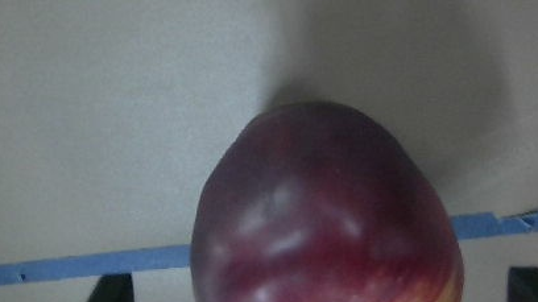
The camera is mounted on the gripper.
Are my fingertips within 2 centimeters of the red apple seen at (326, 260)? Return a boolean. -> True
